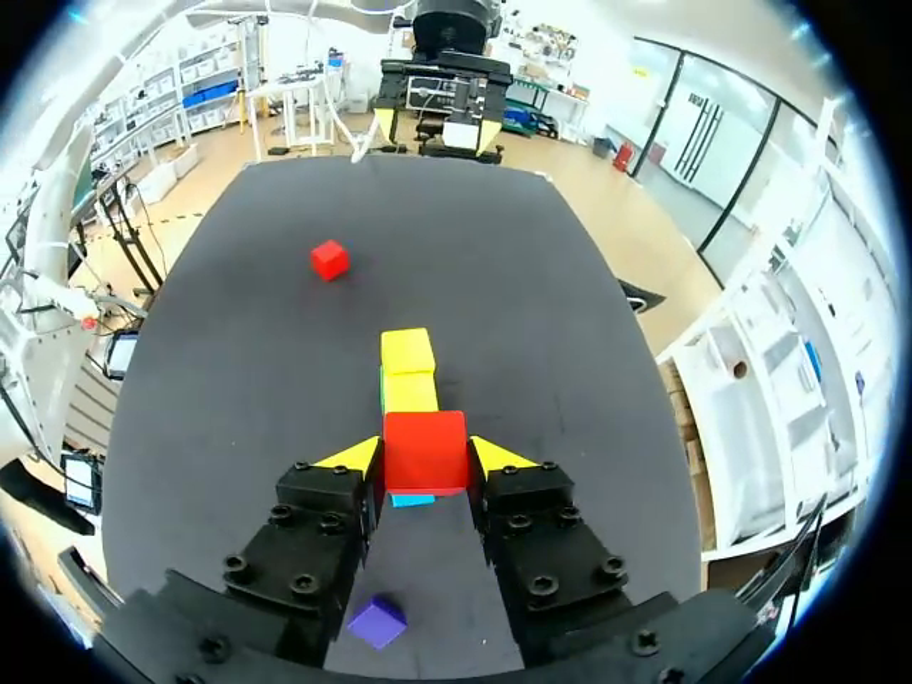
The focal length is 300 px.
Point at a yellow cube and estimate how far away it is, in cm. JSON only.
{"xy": [406, 352], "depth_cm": 18.7}
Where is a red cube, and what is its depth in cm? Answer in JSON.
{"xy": [425, 445], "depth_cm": 11.2}
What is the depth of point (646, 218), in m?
2.451
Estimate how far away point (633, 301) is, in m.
0.707
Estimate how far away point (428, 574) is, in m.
0.177
